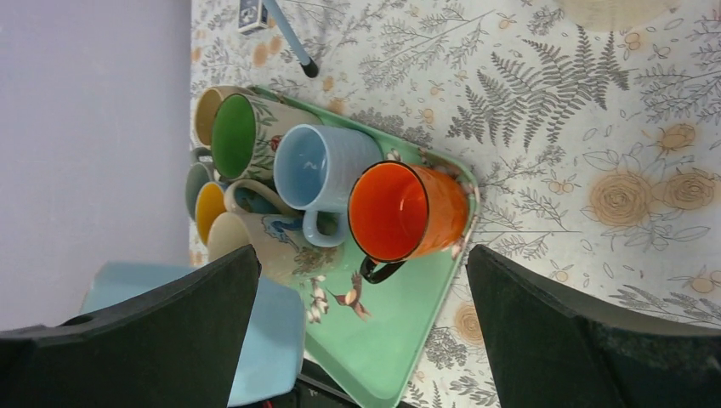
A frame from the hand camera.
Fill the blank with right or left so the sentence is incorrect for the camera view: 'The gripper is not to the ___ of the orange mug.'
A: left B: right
A: left
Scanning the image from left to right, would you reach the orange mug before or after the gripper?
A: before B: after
B: after
